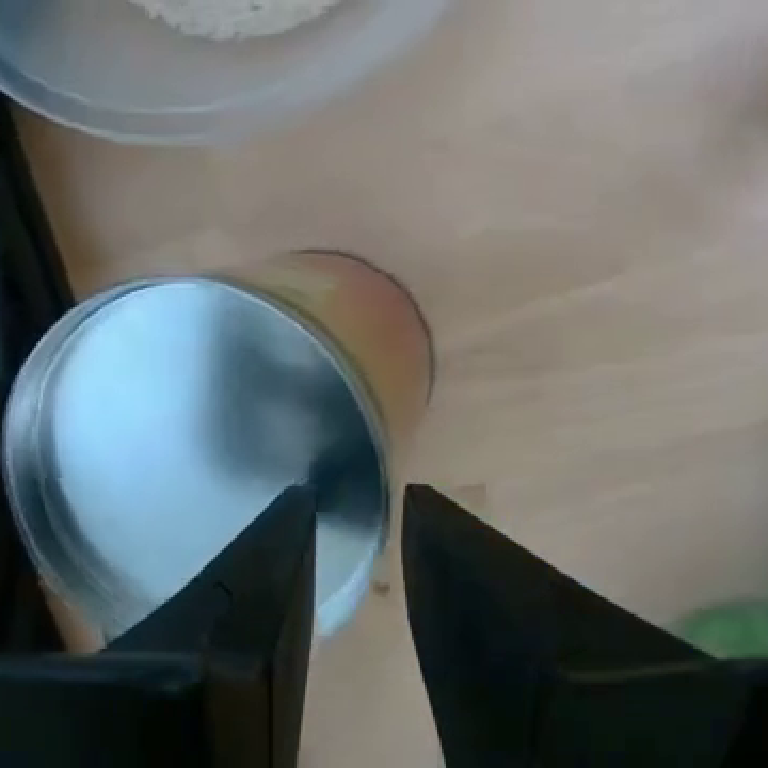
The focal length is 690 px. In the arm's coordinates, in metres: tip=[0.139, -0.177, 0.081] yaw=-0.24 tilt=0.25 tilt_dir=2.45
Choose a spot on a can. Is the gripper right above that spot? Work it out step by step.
Can: at (188, 461)
Where the gripper would land: (353, 510)
Gap right in the picture ≈ -0.028 m
Gap up in the picture ≈ 0.005 m
Picture right, in the arm's axes = (cos(yaw), sin(yaw)) = (cos(-0.24), sin(-0.24)) = (0.971, -0.238)
Picture up, in the arm's axes = (-sin(yaw), cos(yaw)) = (0.238, 0.971)
Move = gap right × picture right + gap up × picture up = -0.028 × (0.971, -0.238) + 0.005 × (0.238, 0.971) = (-0.026, 0.012) m
New position = tip + move = (0.139, -0.177) + (-0.026, 0.012) = (0.113, -0.165) m
Distance to move = √((-0.026)² + 0.012²) = 0.029 m
Lined up (within 0.02 m)? 0.029 ≥ 0.02, so no
